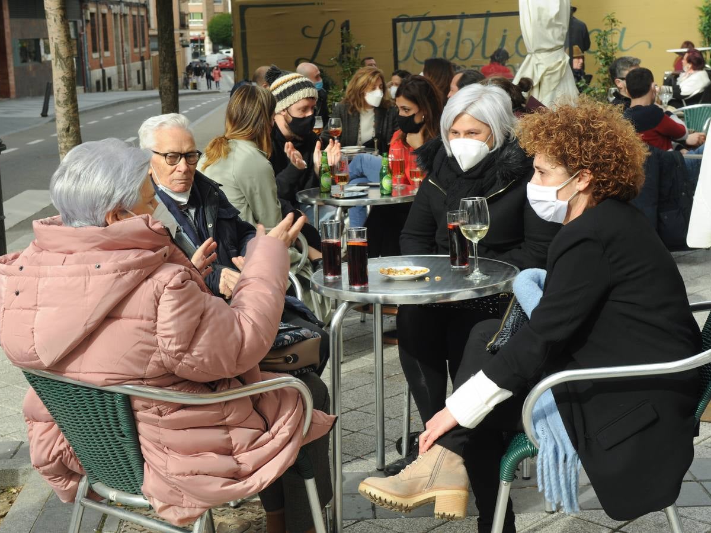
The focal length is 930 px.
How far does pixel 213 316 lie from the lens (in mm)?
2394

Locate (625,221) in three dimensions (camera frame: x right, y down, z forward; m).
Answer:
(0.74, -0.12, 2.55)

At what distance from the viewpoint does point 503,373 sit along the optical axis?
2.61 meters

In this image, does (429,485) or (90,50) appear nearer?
(429,485)

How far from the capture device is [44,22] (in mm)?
43316

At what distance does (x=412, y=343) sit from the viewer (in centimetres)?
383

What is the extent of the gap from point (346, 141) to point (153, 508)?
6529mm

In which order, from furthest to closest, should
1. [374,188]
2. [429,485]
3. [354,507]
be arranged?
1. [374,188]
2. [354,507]
3. [429,485]

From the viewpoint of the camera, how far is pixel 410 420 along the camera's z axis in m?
4.27

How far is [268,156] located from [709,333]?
2970mm

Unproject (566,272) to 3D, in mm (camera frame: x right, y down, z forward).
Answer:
(574, 17, 2526)

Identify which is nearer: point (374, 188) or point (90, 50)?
point (374, 188)

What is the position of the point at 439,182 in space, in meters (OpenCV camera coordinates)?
(0.38, -0.38, 4.17)

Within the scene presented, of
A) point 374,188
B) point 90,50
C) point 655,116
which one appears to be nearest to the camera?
point 374,188

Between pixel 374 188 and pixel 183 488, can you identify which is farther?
pixel 374 188

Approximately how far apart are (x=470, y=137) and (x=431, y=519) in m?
1.63

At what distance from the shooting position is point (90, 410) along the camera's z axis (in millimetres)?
2448

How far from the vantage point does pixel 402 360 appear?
3856 millimetres

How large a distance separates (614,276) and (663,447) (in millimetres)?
478

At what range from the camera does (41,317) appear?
2329mm

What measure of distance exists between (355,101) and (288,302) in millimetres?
4929

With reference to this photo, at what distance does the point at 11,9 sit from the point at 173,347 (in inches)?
1627

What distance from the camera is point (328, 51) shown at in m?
17.8
